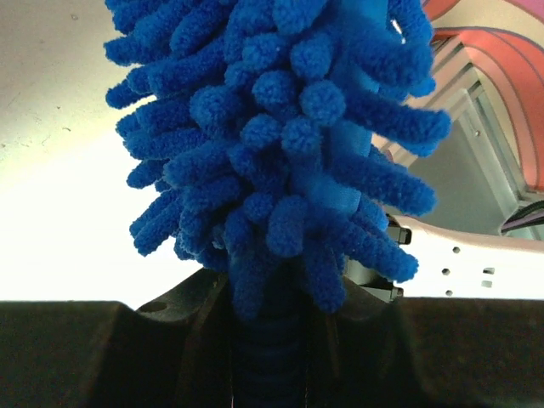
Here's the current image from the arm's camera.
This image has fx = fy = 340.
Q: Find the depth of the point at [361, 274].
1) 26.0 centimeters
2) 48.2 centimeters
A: 1) 26.0 centimeters
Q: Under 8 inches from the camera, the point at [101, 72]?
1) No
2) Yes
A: 1) No
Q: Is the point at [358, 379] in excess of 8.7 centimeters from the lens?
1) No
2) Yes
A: 1) No
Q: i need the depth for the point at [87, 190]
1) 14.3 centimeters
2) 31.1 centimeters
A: 2) 31.1 centimeters
